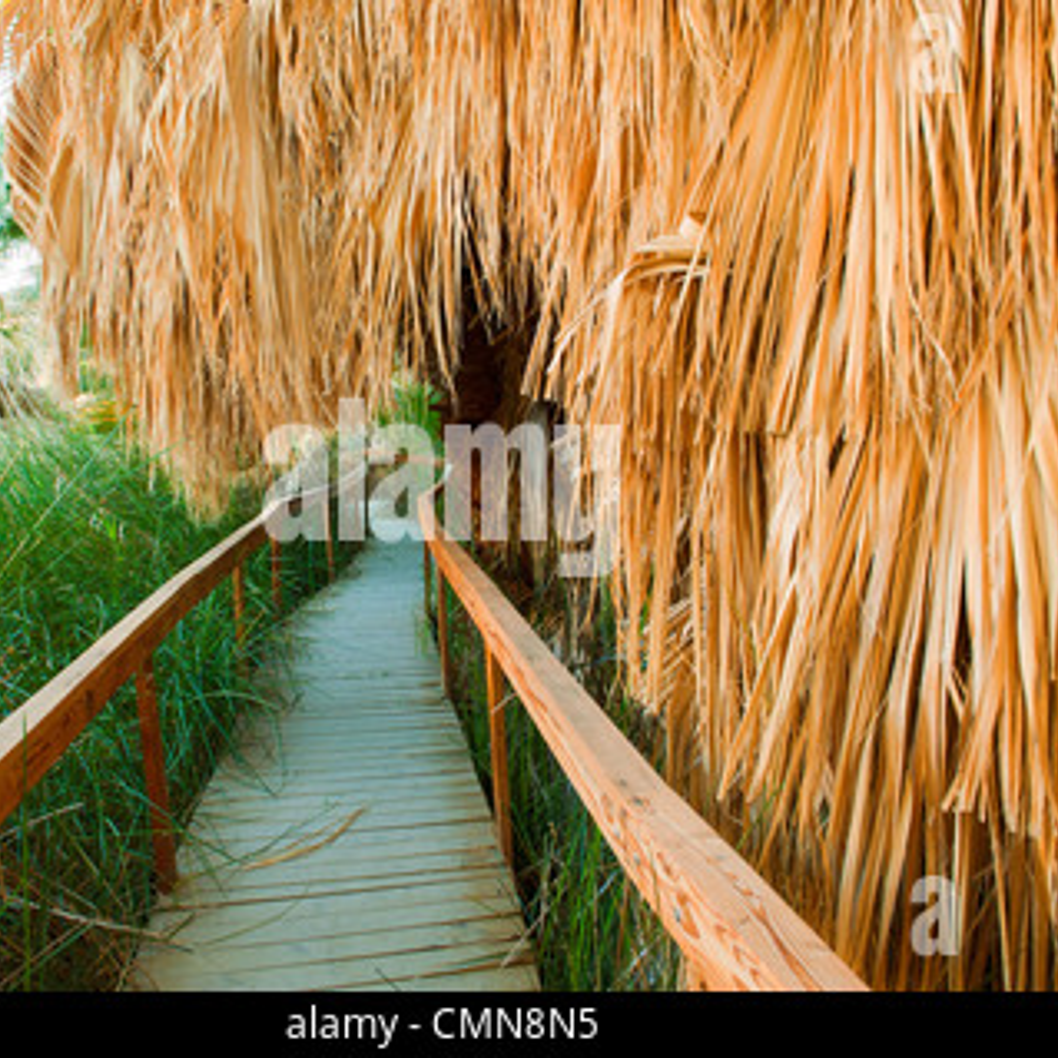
1. The railing post at x=157, y=777 from the wooden plank at x=648, y=814, distance?
(A) 1.3 m
(B) 0.8 m
(C) 2.0 m
(D) 0.5 m
(C) 2.0 m
2. The railing post at x=157, y=777: how long?
(A) 0.1 m
(B) 0.4 m
(C) 0.2 m
(D) 0.8 m
(D) 0.8 m
3. Please report the distance between the lens and the railing post at x=157, y=777.
(A) 16.8 m
(B) 9.6 m
(C) 3.1 m
(D) 5.5 m
(C) 3.1 m
